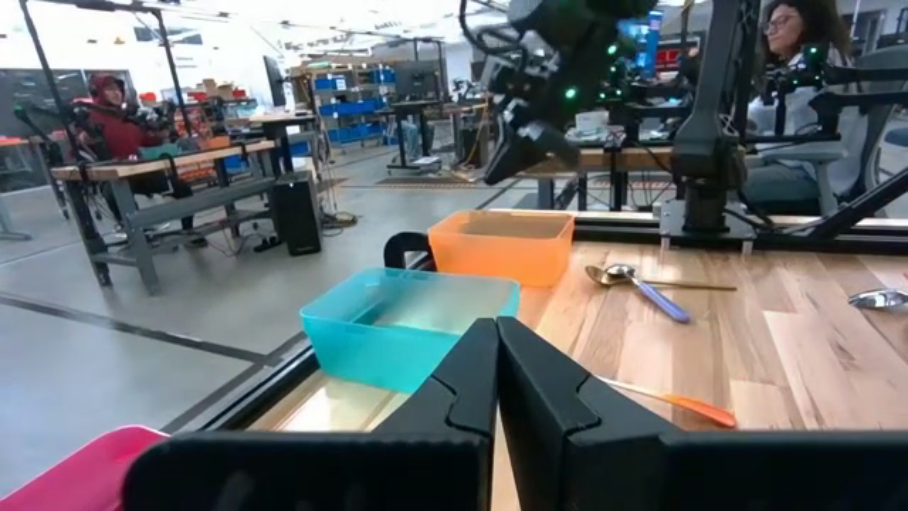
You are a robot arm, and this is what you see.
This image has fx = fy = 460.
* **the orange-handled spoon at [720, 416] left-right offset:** 183 millimetres right.
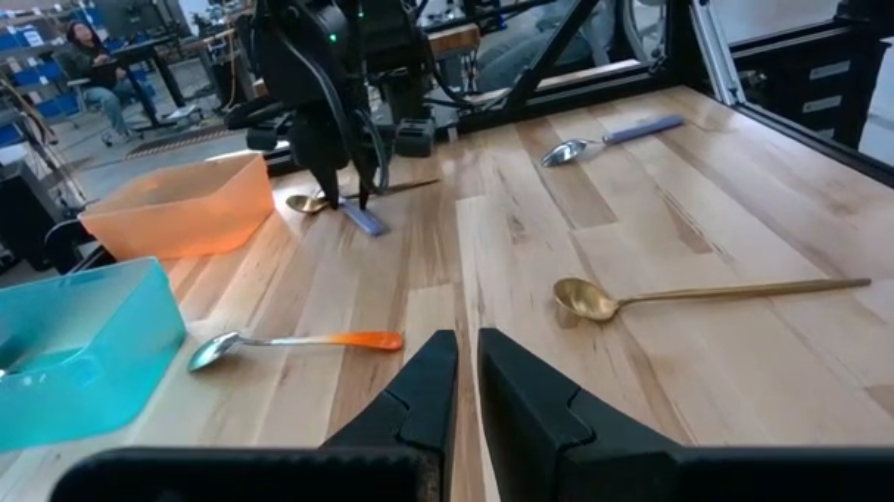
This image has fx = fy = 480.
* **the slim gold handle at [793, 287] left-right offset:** 208 millimetres right.
